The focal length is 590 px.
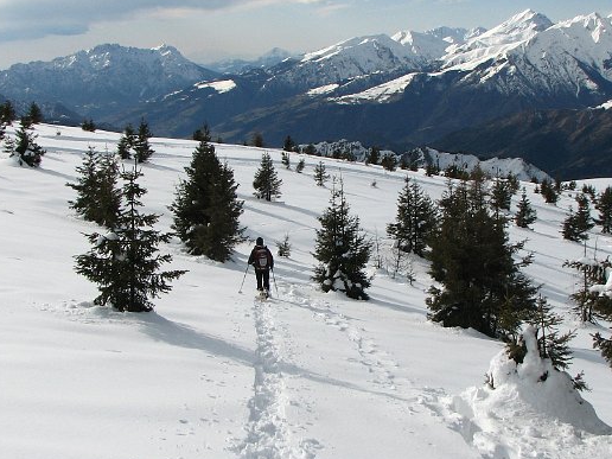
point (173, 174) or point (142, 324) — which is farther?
point (173, 174)

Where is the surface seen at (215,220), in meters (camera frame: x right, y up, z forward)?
(-4.12, 0.45, 28.43)

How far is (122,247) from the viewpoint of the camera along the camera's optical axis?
13463 millimetres

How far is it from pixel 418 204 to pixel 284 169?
32.5 meters

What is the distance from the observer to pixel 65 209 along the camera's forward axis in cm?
3661

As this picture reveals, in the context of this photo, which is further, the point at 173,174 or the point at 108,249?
the point at 173,174

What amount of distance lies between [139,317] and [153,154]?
58728 millimetres

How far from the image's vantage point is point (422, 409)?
30.6 ft

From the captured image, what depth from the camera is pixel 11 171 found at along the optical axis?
44.5 meters

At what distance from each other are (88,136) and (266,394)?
79.7m

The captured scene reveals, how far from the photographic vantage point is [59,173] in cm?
4700

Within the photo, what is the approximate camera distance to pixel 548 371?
9253 millimetres

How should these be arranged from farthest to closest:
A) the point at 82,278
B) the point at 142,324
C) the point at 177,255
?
1. the point at 177,255
2. the point at 82,278
3. the point at 142,324

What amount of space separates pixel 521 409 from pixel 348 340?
5.94 metres

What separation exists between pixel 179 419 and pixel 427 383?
523 centimetres

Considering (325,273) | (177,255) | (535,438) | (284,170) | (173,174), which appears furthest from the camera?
(284,170)

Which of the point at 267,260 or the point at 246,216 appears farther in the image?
the point at 246,216

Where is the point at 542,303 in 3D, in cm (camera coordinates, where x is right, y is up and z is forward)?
(425, -133, 1024)

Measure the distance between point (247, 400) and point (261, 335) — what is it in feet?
16.9

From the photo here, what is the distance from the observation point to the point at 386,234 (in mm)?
46388

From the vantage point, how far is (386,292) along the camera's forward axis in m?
28.0

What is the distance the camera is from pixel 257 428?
7817 millimetres

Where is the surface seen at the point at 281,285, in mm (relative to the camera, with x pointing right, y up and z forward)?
(-880, -2157, 23451)
